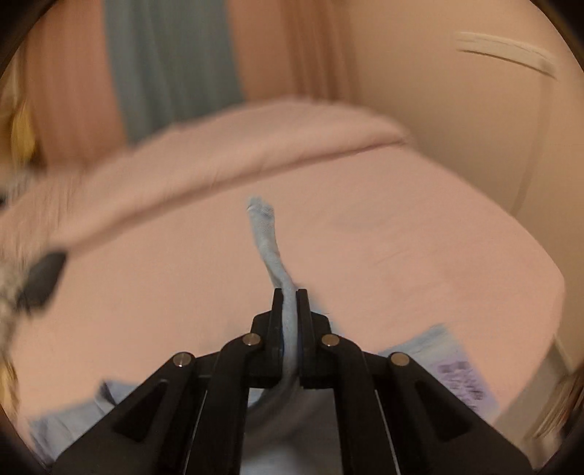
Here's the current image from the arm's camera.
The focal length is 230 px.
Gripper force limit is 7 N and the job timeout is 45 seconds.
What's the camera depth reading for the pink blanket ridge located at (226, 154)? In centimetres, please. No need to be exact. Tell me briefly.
Depth: 50 centimeters.
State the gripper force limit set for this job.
The gripper force limit is 7 N.
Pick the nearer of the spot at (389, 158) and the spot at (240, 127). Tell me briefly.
The spot at (389, 158), I think.
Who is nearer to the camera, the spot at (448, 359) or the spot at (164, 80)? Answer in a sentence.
The nearer one is the spot at (448, 359).
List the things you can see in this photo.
A black gripper, light blue-grey fabric, a large pale pink surface, and blurry items at the left edge are in view.
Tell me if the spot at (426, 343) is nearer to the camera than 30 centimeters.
Yep.
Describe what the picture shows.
A black gripper pinches a piece of light blue-grey fabric above a broad pale pink surface, with a blurry background behind it.
